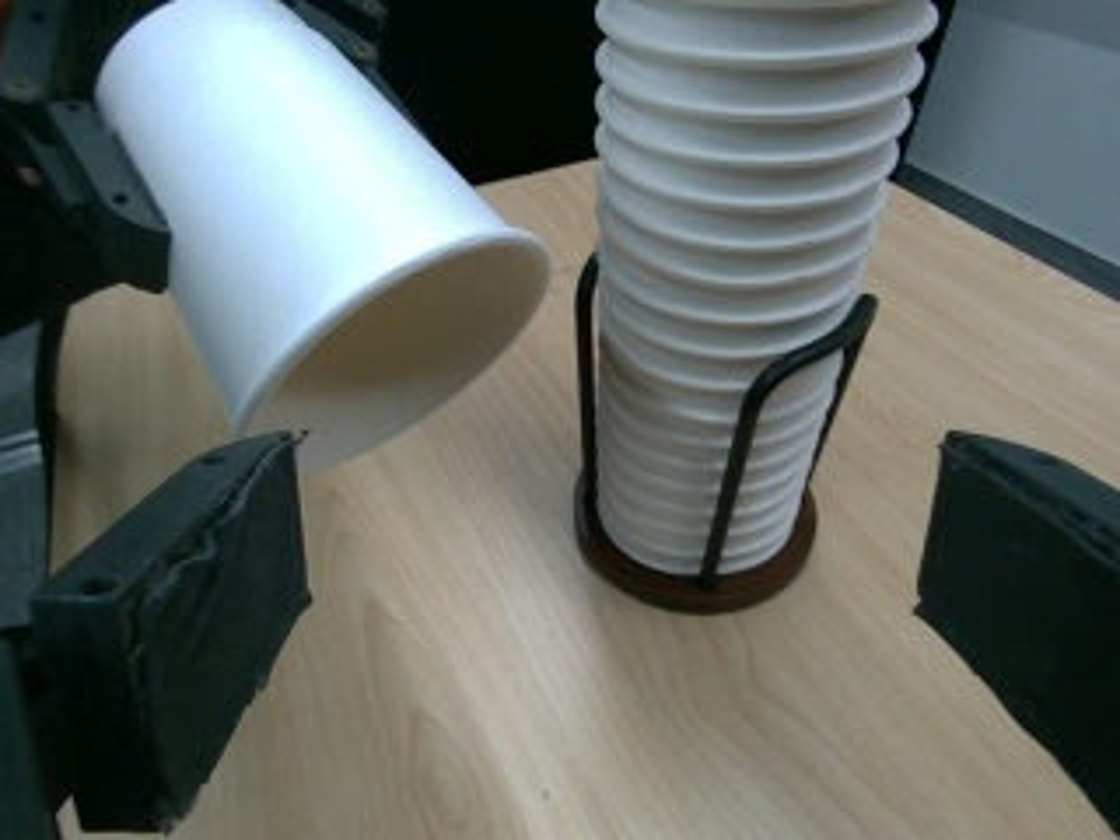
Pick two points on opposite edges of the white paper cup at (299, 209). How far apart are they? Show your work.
Real size ≈ 6.4 cm
Edge pixels: (190, 326), (394, 109)
Size in pixels = sqrt((394 - 190)^2 + (326 - 109)^2) = 298 px
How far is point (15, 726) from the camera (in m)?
0.049
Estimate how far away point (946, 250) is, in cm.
51.2
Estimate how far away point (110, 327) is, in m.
0.481
